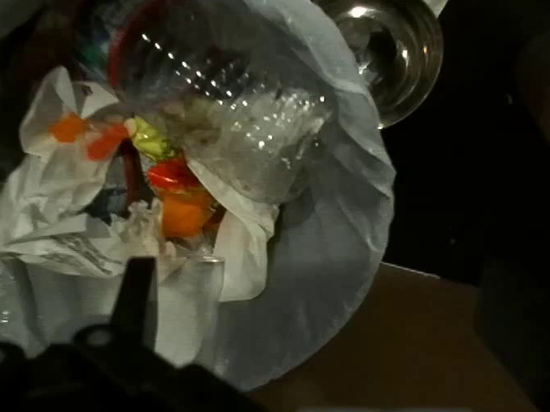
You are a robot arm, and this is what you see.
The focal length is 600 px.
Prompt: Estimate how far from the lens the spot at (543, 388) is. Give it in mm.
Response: About 138 millimeters

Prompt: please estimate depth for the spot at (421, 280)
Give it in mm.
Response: About 667 millimeters

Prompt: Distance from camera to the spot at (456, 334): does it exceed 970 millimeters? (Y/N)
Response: N

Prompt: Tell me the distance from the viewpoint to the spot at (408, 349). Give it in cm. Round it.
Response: About 72 centimeters

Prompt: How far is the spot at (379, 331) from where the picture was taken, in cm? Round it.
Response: About 70 centimeters

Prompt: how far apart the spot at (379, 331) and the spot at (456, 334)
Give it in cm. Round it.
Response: About 9 centimeters

